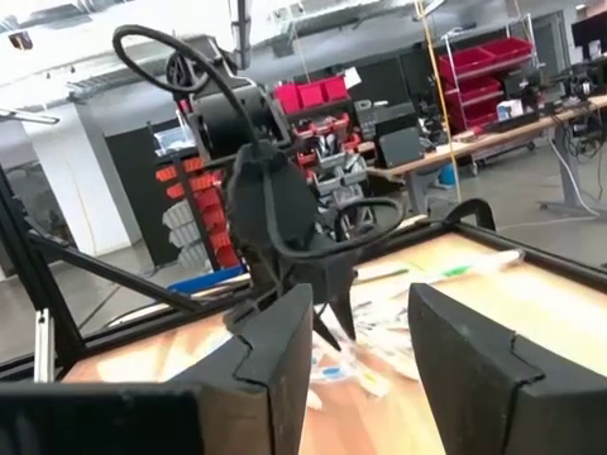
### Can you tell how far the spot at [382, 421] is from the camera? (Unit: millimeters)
354 mm.

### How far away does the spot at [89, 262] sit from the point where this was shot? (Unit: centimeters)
68.6 cm.

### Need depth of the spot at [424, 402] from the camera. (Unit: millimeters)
360 mm.

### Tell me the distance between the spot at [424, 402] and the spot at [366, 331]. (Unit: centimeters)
15.3 cm.

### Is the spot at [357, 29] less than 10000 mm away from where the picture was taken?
Yes.

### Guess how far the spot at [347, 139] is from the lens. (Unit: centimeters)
233.0 cm.

